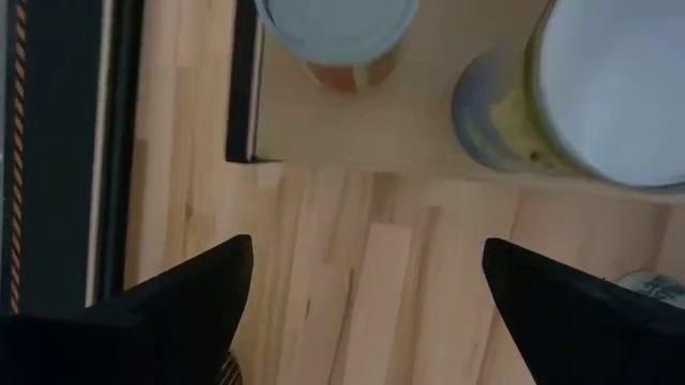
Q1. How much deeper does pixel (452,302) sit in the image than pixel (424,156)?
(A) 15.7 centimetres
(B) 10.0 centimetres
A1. (A) 15.7 centimetres

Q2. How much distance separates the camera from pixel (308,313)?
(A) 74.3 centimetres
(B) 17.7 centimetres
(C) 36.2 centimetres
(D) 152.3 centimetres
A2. (C) 36.2 centimetres

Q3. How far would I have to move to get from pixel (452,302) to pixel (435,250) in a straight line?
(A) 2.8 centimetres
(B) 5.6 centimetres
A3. (B) 5.6 centimetres

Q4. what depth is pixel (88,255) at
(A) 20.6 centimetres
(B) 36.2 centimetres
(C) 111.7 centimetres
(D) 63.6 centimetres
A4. (B) 36.2 centimetres

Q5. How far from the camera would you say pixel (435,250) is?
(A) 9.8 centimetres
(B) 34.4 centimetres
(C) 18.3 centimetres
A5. (B) 34.4 centimetres

